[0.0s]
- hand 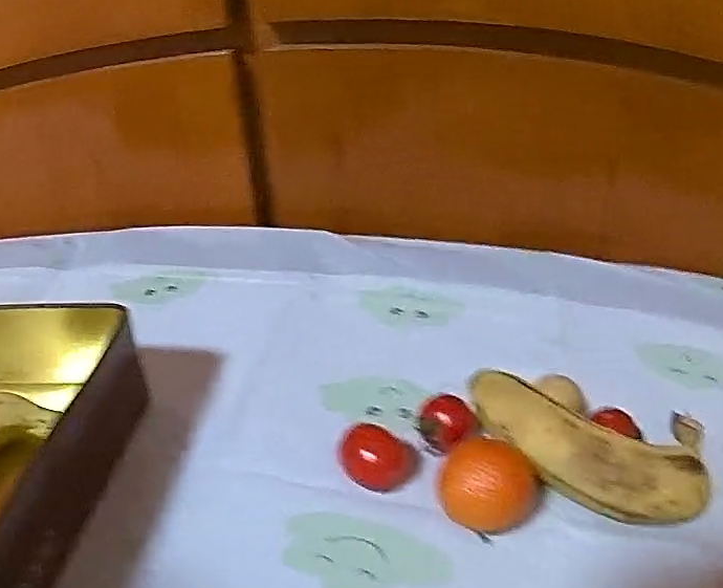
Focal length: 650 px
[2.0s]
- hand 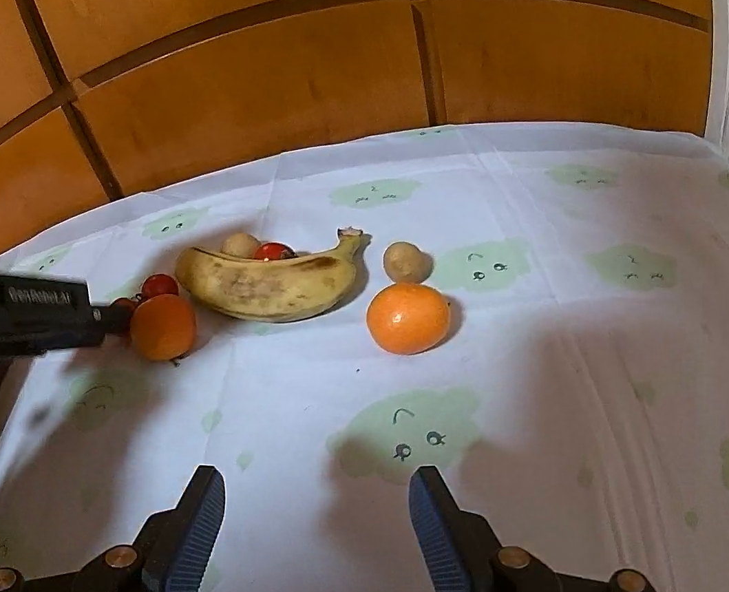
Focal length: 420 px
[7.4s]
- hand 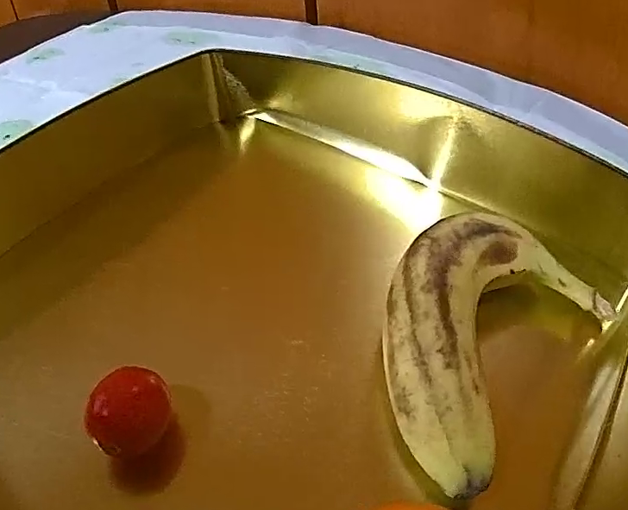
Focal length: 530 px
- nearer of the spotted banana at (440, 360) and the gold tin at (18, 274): spotted banana
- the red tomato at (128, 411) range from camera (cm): 14.8
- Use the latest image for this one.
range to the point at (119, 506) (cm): 14.6
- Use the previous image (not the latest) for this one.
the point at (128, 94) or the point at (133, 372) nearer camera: point at (133, 372)
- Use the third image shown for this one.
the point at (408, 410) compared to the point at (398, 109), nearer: point at (408, 410)
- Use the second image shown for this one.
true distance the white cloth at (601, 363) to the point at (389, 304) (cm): 11.1
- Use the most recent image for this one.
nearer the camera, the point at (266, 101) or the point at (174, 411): point at (174, 411)
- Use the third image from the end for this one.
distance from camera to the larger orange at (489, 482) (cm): 24.0
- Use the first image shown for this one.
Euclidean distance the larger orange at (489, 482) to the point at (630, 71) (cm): 32.8
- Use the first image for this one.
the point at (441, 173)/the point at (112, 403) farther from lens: point at (441, 173)
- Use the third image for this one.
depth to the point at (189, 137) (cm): 32.3
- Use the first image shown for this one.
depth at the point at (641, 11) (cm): 39.3
